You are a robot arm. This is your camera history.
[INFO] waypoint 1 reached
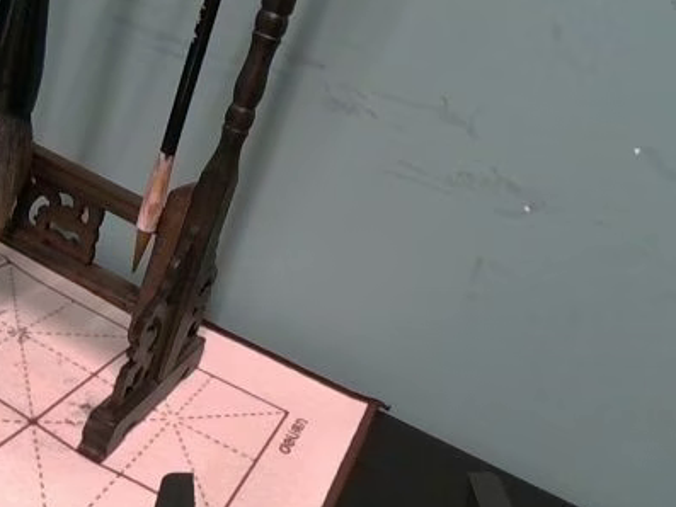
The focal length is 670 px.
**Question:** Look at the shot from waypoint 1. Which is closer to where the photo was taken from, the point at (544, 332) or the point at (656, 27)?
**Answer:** The point at (656, 27).

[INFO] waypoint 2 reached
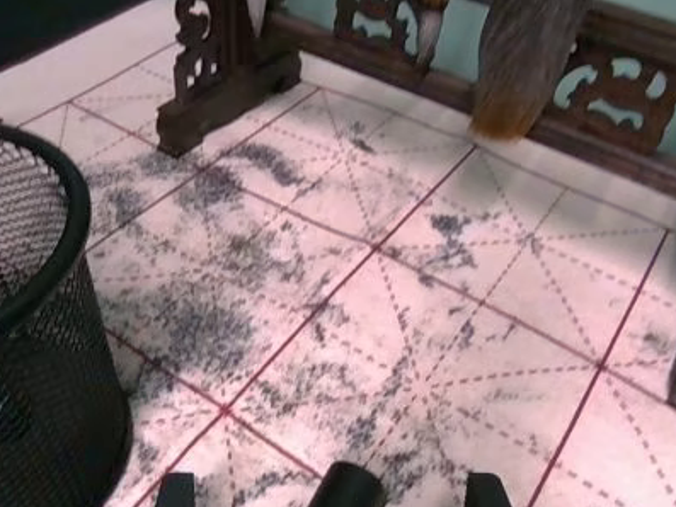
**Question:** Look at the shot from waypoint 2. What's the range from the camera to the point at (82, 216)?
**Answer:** About 15.4 cm.

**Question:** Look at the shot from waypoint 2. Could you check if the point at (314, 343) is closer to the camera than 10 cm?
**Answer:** Nope.

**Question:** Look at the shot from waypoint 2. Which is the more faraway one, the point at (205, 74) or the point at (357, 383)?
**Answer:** The point at (205, 74).

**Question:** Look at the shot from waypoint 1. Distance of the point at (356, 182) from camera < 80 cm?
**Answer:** Yep.

